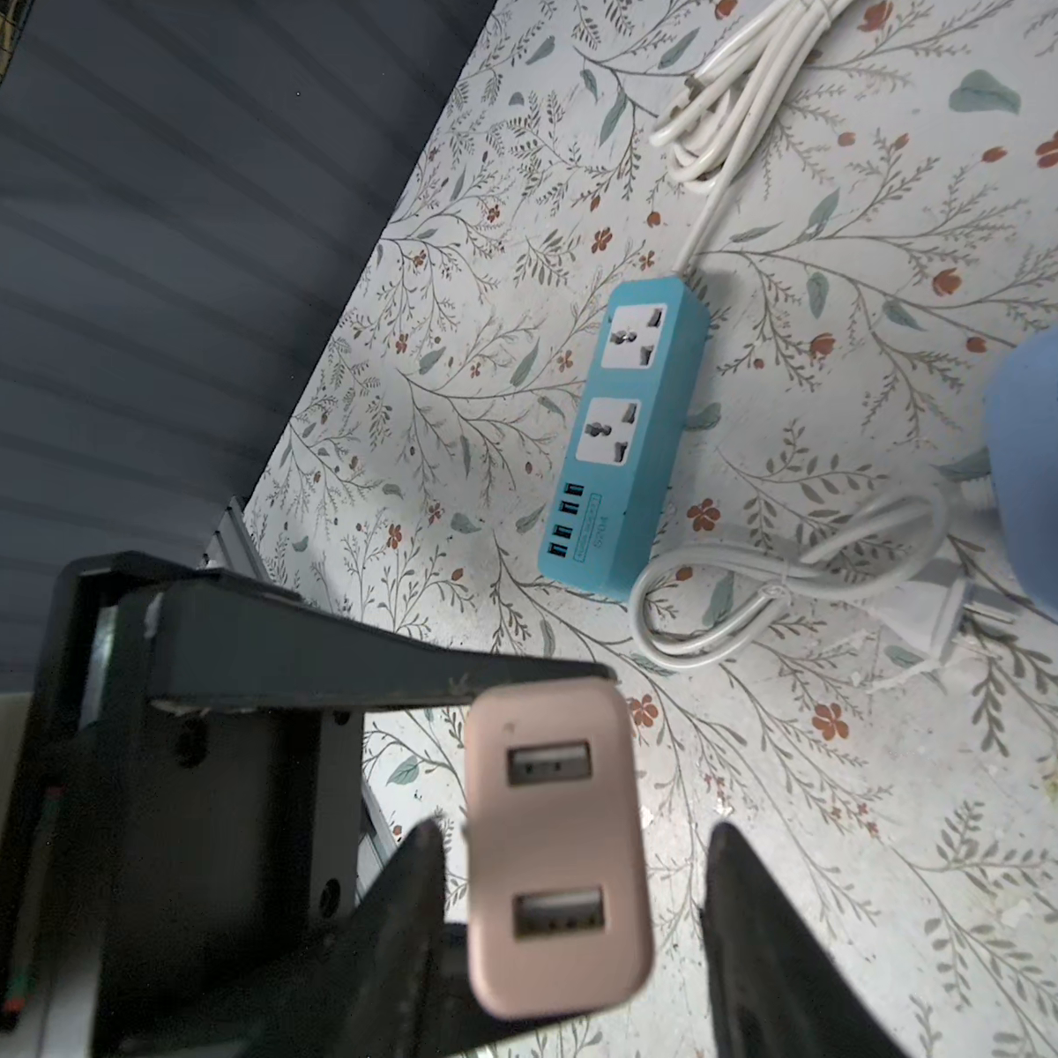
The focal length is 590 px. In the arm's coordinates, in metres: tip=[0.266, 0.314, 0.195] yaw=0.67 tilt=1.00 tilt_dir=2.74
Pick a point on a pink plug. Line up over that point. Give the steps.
Pink plug: pixel (554, 817)
Spot straight below the gripper: (567, 854)
Error right in the picture ~ 0.005 m, ignoring height (the point only appears left of the landing spot because of the viewpoint)
Error up in the picture ~ 0.006 m
Picture right, in the arm's axes = (cos(yaw), sin(yaw)) = (cos(0.67), sin(0.67)) = (0.784, 0.621)
Picture up, in the arm's axes = (-sin(yaw), cos(yaw)) = (-0.621, 0.784)
Move = error right * picture right + error up * picture up = 0.005 * (0.784, 0.621) + 0.006 * (-0.621, 0.784) = (0.000, 0.008) m
New position = tip + move = (0.266, 0.314) + (0.000, 0.008) = (0.266, 0.322) m
Length of the move = sqrt(0.000**2 + 0.008**2) = 0.008 m
Lined up before moving (within 0.02 m)? 0.008 < 0.02, so yes
